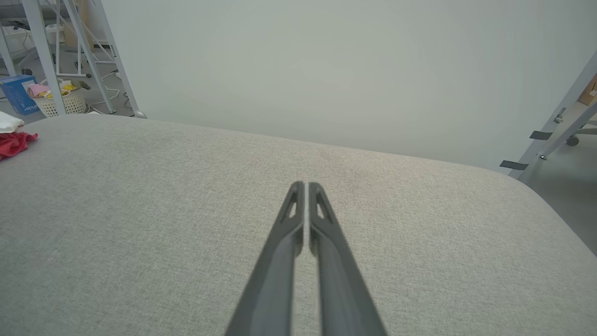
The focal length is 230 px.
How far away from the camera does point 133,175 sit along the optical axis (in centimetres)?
32.9

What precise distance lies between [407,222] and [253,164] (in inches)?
9.43

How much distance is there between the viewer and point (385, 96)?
564 millimetres

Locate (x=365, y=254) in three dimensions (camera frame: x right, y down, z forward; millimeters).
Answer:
(75, 96, 250)

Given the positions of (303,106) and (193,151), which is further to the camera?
(303,106)

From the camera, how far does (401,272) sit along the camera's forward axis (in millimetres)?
237

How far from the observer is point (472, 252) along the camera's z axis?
26.4 centimetres

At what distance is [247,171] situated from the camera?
35.3 cm

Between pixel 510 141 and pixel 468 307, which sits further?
pixel 510 141

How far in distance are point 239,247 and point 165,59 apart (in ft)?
2.13

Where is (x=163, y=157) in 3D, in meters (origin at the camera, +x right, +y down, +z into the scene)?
(-0.220, -0.017, 0.370)

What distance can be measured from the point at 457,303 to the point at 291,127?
55.6cm

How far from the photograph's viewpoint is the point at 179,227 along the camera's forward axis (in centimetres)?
26.4

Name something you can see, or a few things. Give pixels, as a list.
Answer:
- garment [14,140]

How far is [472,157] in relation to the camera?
601 mm

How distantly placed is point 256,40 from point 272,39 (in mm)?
43

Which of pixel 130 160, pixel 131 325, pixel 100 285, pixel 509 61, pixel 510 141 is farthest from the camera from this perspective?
pixel 510 141

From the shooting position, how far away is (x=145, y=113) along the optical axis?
2.599 feet
